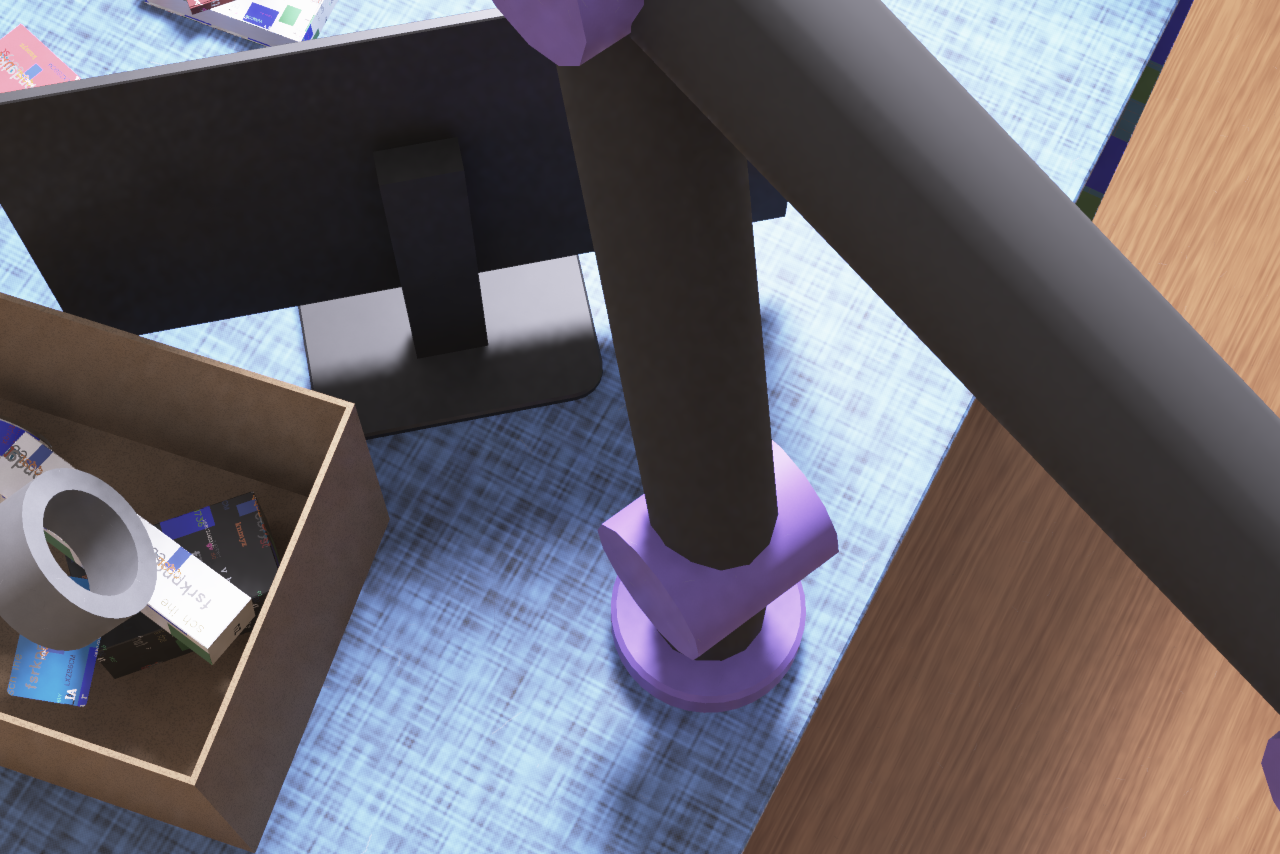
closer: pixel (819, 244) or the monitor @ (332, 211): the monitor @ (332, 211)
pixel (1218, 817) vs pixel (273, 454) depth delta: 80 cm
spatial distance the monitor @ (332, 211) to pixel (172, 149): 14 cm
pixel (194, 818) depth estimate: 135 cm
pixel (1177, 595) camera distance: 82 cm
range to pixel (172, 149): 126 cm
